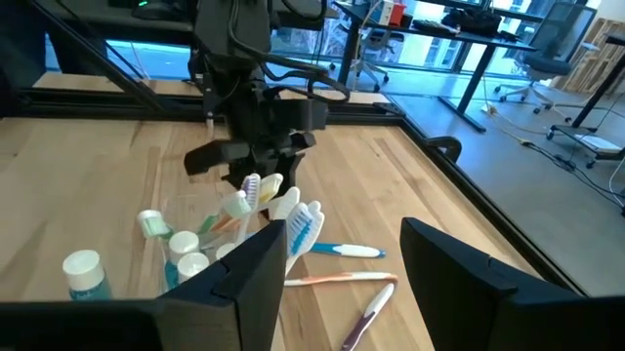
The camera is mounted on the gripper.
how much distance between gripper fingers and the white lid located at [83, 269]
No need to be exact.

8 inches.

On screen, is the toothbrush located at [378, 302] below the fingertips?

Yes.

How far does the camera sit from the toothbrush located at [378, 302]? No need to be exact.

14 inches.

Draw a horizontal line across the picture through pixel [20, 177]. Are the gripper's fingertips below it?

Yes.

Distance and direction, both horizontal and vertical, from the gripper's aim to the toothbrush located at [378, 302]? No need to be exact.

2 inches to the right; 8 inches down.

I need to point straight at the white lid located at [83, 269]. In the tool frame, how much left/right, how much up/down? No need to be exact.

7 inches to the left; 3 inches down.

